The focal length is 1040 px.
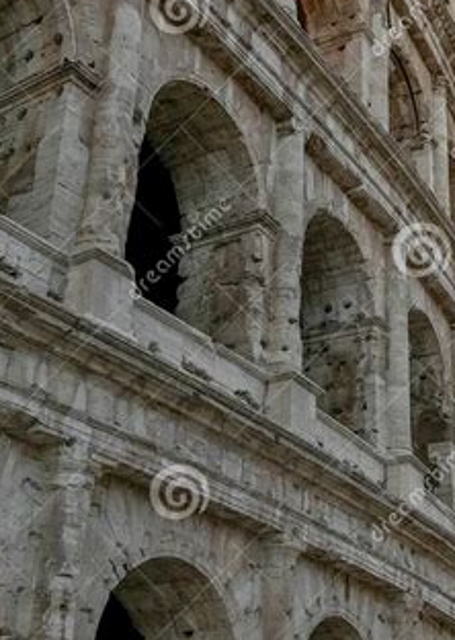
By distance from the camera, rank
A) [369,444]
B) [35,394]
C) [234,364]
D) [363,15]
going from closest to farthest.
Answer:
[35,394] < [234,364] < [369,444] < [363,15]

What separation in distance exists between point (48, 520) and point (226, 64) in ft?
22.2

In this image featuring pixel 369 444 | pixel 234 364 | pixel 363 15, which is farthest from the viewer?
pixel 363 15

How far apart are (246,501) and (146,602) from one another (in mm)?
1484

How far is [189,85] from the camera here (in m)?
12.8

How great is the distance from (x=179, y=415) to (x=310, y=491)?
2.61 m

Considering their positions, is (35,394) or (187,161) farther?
(187,161)

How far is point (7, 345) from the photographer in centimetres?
886

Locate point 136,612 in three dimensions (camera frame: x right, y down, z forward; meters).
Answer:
(-0.96, 3.09, 10.93)

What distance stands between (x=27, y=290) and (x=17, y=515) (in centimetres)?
189

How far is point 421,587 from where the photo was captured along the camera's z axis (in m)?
14.6

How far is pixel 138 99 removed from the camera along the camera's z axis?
1150 cm

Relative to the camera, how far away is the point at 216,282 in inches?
516

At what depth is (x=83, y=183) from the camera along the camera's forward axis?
1054 centimetres

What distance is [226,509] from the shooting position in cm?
1078

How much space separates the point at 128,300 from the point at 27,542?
2.63m

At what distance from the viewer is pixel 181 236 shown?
13205 millimetres

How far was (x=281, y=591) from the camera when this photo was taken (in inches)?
442

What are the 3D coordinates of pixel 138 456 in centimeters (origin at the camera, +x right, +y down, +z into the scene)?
(-83, 127, 971)

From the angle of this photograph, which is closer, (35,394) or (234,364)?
(35,394)

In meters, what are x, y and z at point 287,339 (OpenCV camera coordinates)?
(0.75, 0.24, 12.80)

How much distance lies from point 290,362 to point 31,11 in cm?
486
